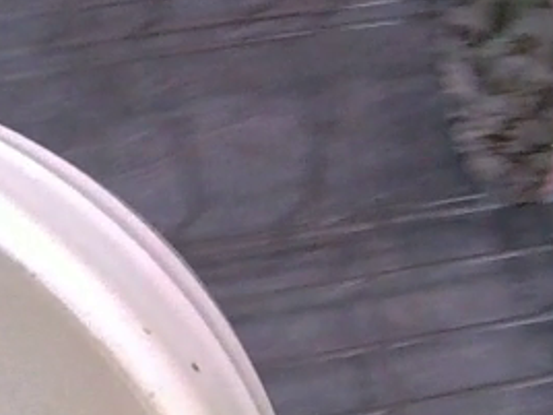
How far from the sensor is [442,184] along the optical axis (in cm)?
39.2

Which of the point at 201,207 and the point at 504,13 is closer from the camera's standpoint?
the point at 504,13

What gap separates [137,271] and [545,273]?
1.107ft

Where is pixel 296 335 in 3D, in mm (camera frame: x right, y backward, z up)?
(9, -370, -59)

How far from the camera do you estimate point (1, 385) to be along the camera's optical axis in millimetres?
117

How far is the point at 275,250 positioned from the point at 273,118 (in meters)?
0.07

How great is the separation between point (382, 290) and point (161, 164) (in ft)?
0.40

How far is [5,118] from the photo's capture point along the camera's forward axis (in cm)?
38.7

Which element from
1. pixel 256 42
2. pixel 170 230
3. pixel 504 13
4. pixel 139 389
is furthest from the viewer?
pixel 256 42

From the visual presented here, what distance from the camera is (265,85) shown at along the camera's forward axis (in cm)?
40.0

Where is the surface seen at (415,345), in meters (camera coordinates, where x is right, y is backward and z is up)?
(0.064, -0.372, -0.064)

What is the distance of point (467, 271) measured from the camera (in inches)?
15.05

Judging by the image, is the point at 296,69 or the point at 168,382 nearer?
the point at 168,382

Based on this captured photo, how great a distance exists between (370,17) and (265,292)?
151 mm

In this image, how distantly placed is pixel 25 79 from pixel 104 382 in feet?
1.02

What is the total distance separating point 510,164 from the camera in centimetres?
34.8

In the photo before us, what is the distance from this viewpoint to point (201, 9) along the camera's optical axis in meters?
0.41

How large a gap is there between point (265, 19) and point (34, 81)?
0.387 ft

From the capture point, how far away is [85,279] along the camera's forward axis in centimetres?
6.8

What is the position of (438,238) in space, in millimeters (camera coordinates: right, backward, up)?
(77, -385, -15)

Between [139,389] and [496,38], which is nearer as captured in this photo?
[139,389]

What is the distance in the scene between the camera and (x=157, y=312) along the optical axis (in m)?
0.08

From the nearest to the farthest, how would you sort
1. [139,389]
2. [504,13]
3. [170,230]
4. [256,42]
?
[139,389], [504,13], [170,230], [256,42]
